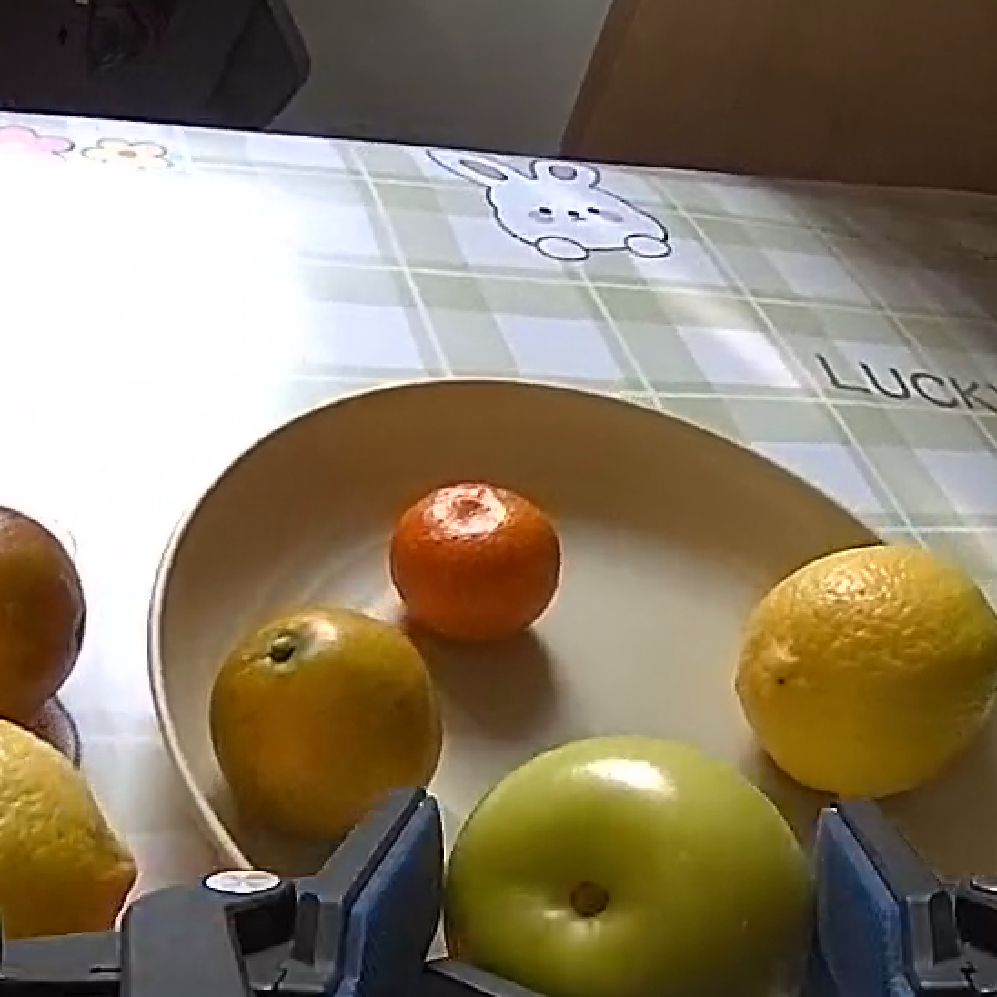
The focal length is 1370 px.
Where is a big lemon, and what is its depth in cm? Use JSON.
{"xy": [877, 655], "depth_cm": 27.5}
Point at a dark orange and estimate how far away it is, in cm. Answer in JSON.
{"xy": [472, 557], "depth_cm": 28.7}
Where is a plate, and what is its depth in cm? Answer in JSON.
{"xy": [674, 524], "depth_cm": 35.3}
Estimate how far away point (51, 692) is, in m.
0.243
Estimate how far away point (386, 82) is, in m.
1.349
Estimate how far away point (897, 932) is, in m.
0.113
